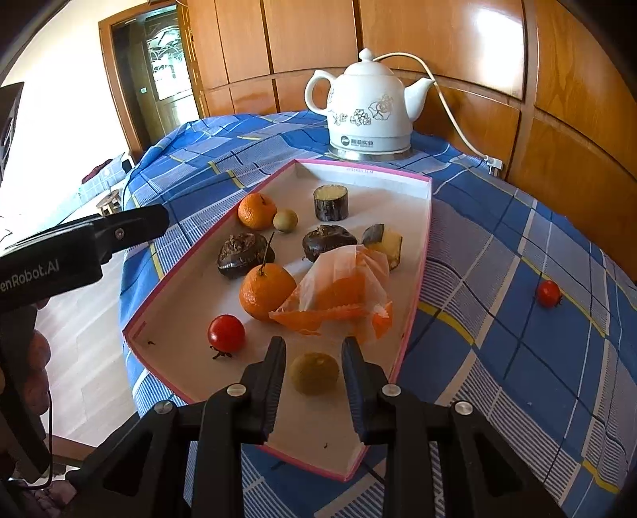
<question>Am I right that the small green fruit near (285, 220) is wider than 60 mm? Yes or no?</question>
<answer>no</answer>
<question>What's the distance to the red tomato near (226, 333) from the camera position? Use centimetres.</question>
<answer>Depth: 15.0 cm.</answer>
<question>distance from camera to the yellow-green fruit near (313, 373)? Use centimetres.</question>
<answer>The camera is 13.5 cm from the yellow-green fruit near (313, 373).</answer>
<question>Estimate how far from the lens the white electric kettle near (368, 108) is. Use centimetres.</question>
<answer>The camera is 29.4 cm from the white electric kettle near (368, 108).</answer>
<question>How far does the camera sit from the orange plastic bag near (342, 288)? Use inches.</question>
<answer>That's 5.4 in.</answer>
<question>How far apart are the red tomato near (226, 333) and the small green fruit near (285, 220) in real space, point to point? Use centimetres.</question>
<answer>~12.7 cm</answer>
